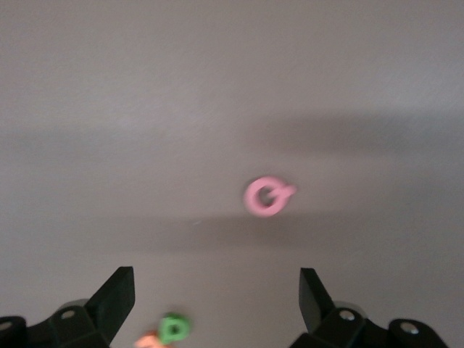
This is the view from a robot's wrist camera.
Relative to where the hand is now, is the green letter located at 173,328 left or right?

left

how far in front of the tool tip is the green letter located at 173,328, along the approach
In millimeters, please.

103 millimeters

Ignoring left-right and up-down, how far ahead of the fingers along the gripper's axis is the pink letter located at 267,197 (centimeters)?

8.1 centimeters

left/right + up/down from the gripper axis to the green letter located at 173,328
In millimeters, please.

left: 50 millimeters and down: 96 millimeters

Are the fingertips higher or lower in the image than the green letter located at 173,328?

higher

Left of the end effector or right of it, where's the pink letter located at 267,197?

right

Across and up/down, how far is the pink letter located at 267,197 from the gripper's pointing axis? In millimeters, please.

right: 38 millimeters and up: 38 millimeters

